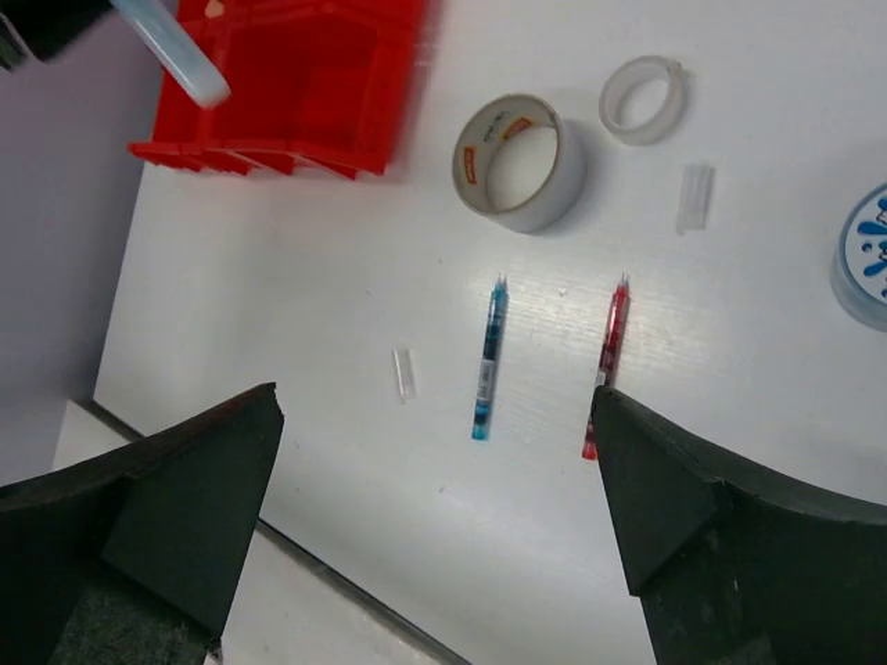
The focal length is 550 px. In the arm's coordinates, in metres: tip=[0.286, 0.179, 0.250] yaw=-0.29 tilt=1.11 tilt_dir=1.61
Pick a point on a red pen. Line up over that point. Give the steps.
Red pen: at (617, 317)
Going straight down, the gripper lands at: (650, 403)
Error right in the picture ≈ -0.018 m
Error up in the picture ≈ 0.055 m
Picture right, in the arm's axes = (cos(yaw), sin(yaw)) = (cos(-0.29), sin(-0.29)) = (0.958, -0.286)
Picture up, in the arm's axes = (-sin(yaw), cos(yaw)) = (0.286, 0.958)
Move = error right × picture right + error up × picture up = -0.018 × (0.958, -0.286) + 0.055 × (0.286, 0.958) = (-0.002, 0.058) m
New position = tip + move = (0.286, 0.179) + (-0.002, 0.058) = (0.284, 0.237) m
Length of the move = √((-0.002)² + 0.058²) = 0.058 m
Already lined up (within 0.02 m)? 0.058 ≥ 0.02, so no
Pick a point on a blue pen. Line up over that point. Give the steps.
Blue pen: at (501, 291)
Going straight down, the gripper lands at: (650, 403)
Error right in the picture ≈ -0.103 m
Error up in the picture ≈ 0.082 m
Picture right, in the arm's axes = (cos(yaw), sin(yaw)) = (cos(-0.29), sin(-0.29)) = (0.958, -0.286)
Picture up, in the arm's axes = (-sin(yaw), cos(yaw)) = (0.286, 0.958)
Move = error right × picture right + error up × picture up = -0.103 × (0.958, -0.286) + 0.082 × (0.286, 0.958) = (-0.075, 0.108) m
New position = tip + move = (0.286, 0.179) + (-0.075, 0.108) = (0.211, 0.287) m
Length of the move = √((-0.075)² + 0.108²) = 0.131 m
Already lined up (within 0.02 m)? 0.131 ≥ 0.02, so no
